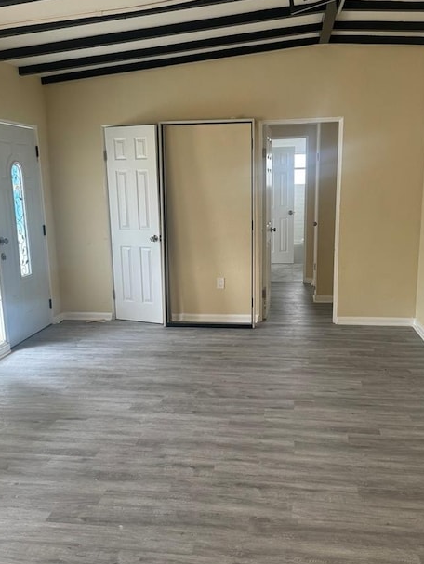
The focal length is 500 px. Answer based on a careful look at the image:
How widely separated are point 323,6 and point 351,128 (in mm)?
1749

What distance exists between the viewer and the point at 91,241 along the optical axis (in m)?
5.62

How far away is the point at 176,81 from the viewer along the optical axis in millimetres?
5165

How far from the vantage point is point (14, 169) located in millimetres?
4849

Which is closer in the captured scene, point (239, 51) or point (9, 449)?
point (9, 449)

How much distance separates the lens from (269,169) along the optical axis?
18.2 feet

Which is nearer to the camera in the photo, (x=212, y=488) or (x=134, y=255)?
(x=212, y=488)

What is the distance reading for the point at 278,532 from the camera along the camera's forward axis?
2.23 metres

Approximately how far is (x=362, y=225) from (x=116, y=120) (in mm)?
2822

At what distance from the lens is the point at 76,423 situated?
3293mm

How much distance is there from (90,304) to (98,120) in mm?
2045

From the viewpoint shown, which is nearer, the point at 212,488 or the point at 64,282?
the point at 212,488

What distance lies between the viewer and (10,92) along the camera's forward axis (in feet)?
15.6

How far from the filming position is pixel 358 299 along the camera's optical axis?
5.30 metres

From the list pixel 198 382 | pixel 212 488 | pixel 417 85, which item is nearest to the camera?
pixel 212 488

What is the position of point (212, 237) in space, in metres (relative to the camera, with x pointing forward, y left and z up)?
(5.37, 0.00, 0.48)

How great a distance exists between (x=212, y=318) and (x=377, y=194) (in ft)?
7.13

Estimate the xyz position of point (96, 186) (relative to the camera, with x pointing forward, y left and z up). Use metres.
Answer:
(5.48, 1.28, 1.05)

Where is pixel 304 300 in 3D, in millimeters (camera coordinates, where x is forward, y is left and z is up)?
(6419, -1199, -243)

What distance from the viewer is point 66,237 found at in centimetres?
564

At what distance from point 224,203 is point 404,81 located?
83.3 inches

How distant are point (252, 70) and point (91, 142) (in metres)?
1.86

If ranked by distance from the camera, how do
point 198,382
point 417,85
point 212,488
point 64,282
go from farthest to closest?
point 64,282
point 417,85
point 198,382
point 212,488
